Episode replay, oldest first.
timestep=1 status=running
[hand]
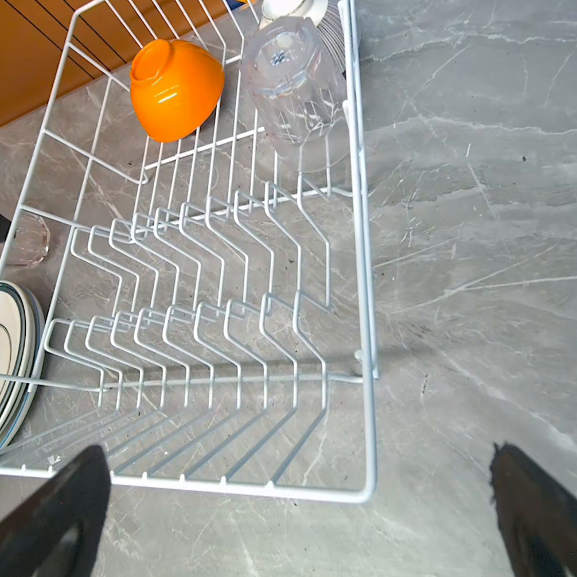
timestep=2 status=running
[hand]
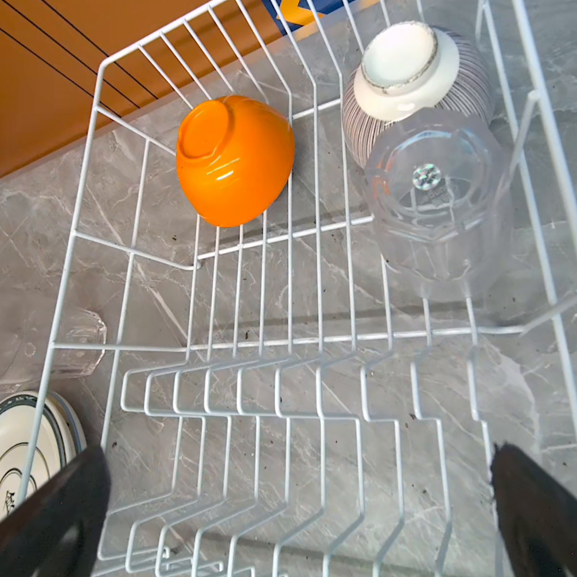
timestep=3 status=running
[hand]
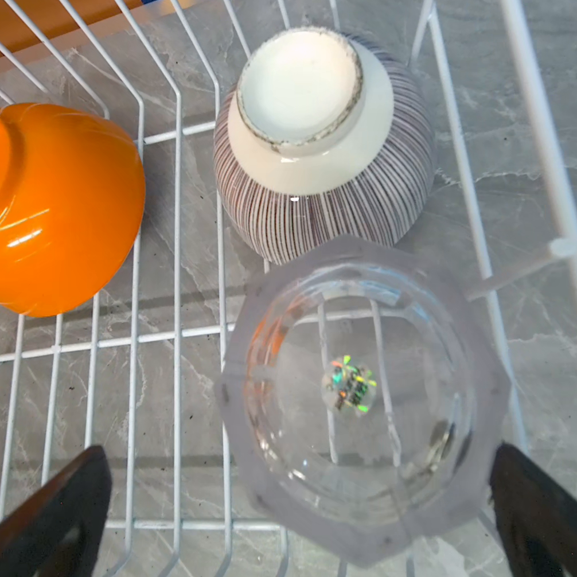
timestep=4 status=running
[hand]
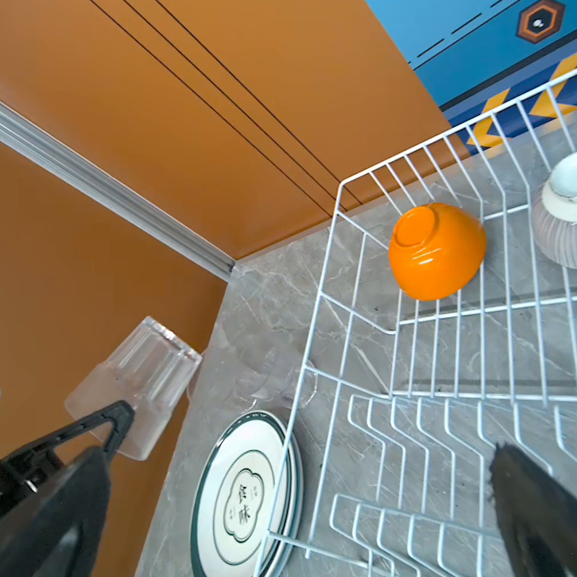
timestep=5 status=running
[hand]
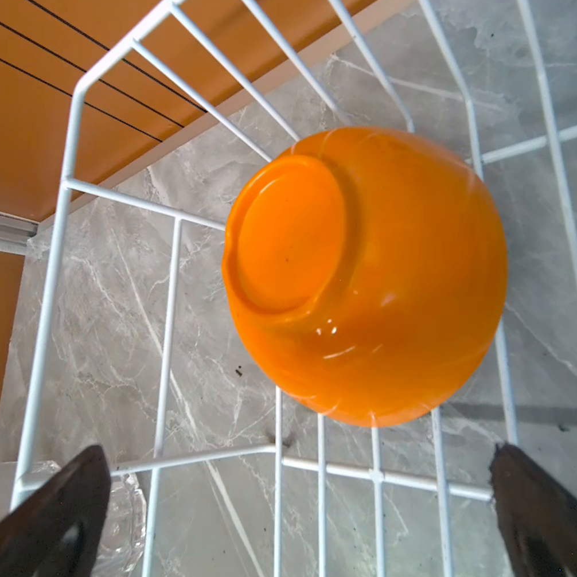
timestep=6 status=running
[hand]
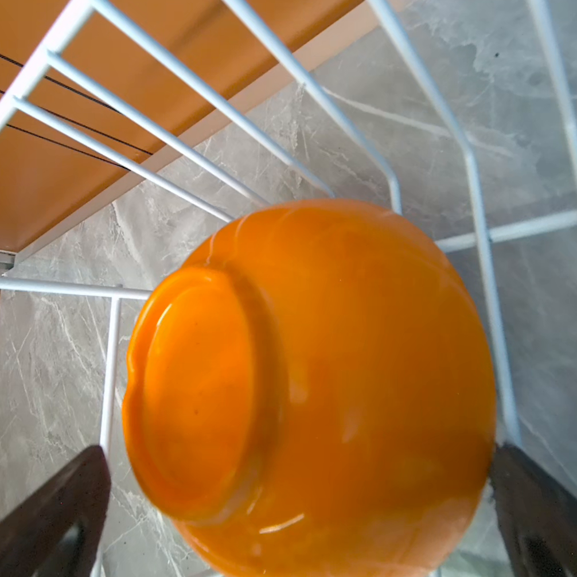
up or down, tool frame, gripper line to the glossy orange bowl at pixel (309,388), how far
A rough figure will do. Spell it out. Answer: Three centimetres up
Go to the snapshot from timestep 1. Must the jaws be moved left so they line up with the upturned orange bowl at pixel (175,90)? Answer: Yes
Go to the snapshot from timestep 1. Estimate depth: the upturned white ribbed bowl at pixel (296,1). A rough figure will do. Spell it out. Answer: Thirty-four centimetres
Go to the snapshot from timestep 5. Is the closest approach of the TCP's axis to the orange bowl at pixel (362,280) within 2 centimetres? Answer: No
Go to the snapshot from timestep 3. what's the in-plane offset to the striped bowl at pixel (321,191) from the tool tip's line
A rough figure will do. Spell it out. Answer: One centimetre right, four centimetres up
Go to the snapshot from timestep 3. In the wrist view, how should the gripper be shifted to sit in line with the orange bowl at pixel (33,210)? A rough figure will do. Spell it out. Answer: Twelve centimetres left, two centimetres up
